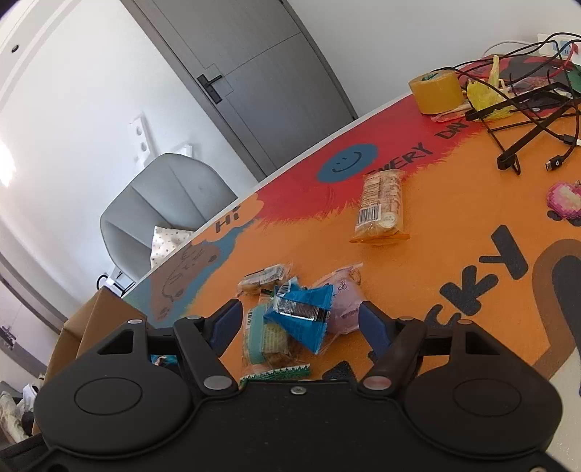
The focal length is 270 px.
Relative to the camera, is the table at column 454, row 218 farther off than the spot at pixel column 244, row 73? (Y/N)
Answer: N.
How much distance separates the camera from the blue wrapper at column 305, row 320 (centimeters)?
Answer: 15.0 cm.
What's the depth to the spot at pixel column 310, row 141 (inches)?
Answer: 73.9 in.
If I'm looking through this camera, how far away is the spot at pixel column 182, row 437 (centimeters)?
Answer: 3.8 cm.
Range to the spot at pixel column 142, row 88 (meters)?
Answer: 1.382 m.
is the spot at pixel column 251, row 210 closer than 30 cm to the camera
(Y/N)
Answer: N.
